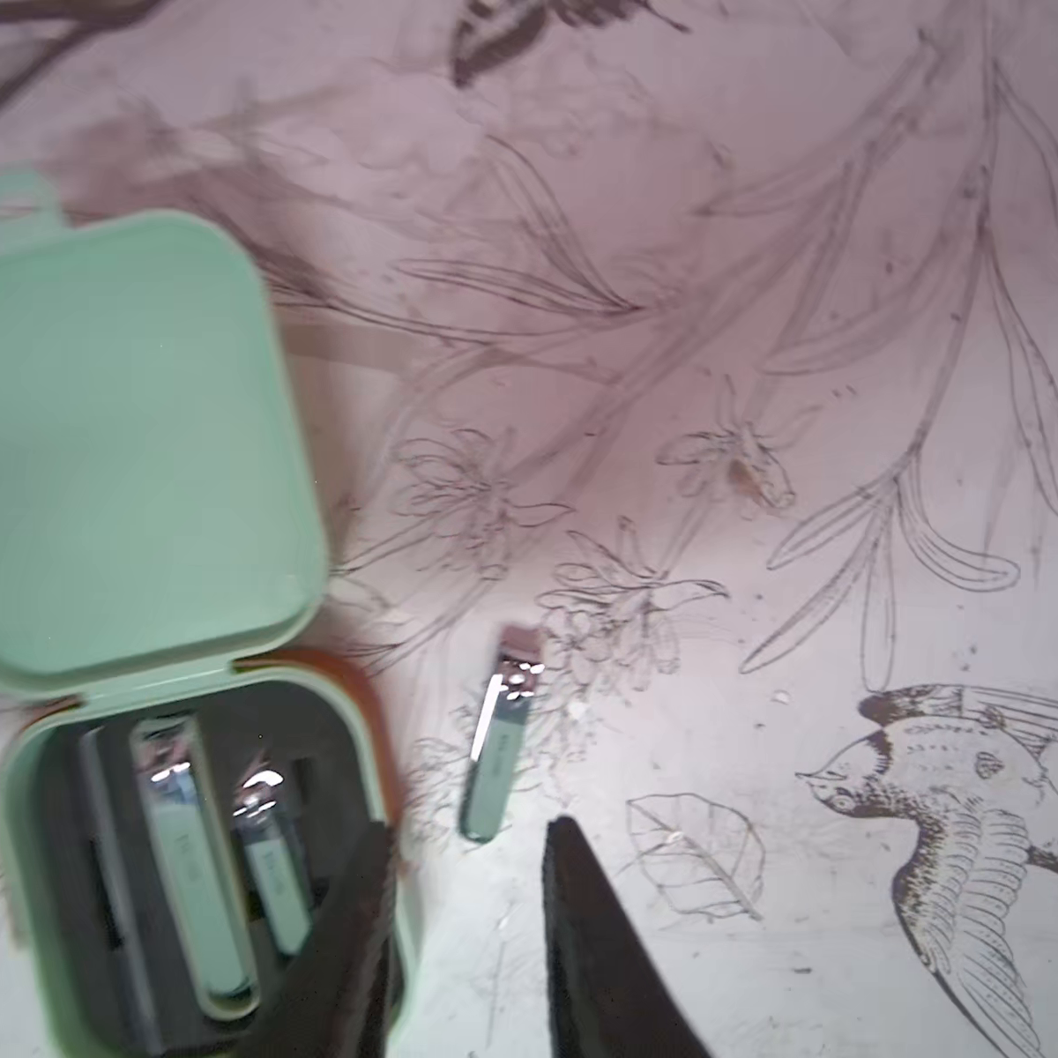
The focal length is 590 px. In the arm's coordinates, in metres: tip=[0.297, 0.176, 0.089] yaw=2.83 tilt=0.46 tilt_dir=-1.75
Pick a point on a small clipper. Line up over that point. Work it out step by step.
Small clipper: pixel (510, 689)
Where the gripper would land: (492, 696)
Error right in the image ≈ 0.005 m
Error up in the image ≈ 0.002 m
Image right, in the arm's axes = (cos(yaw), sin(yaw)) = (cos(2.83), sin(2.83)) = (-0.952, 0.307)
Image up, in the arm's axes = (-sin(yaw), cos(yaw)) = (-0.307, -0.952)
Move = error right · image right + error up · image up = 0.005 · (-0.952, 0.307) + 0.002 · (-0.307, -0.952) = (-0.005, 0.000) m
Target = tip + move = (0.297, 0.176) + (-0.005, 0.000) = (0.292, 0.176) m
Distance to move = √((-0.005)² + 0.000²) = 0.005 m
Lined up to begin with (within 0.02 m)? 0.005 < 0.02, so yes
